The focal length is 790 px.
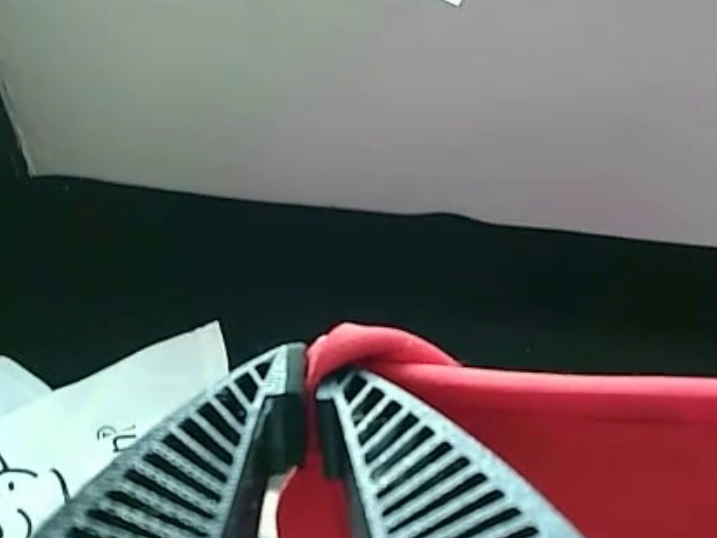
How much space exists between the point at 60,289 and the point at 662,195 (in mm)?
464

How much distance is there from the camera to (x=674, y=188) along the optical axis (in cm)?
58.8

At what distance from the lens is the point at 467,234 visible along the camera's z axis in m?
0.65

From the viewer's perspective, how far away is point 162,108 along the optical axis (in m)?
0.67

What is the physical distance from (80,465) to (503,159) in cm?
36.8

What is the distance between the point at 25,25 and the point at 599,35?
1.493 ft

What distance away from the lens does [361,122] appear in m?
0.62

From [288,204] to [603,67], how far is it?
288mm

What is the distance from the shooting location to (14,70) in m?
0.68

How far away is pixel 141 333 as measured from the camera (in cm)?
57.3

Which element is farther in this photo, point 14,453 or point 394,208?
point 394,208

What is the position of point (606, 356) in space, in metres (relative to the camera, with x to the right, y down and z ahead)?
(0.169, 0.059, 0.542)

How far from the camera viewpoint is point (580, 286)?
0.59 m

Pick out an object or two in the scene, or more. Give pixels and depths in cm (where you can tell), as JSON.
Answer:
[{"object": "pale wall", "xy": [441, 100], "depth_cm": 59.2}, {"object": "red shirt", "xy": [665, 497]}]

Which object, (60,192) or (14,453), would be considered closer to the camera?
(14,453)

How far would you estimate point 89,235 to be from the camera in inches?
26.08

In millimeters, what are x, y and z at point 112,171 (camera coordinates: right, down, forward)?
(-226, -90, 727)
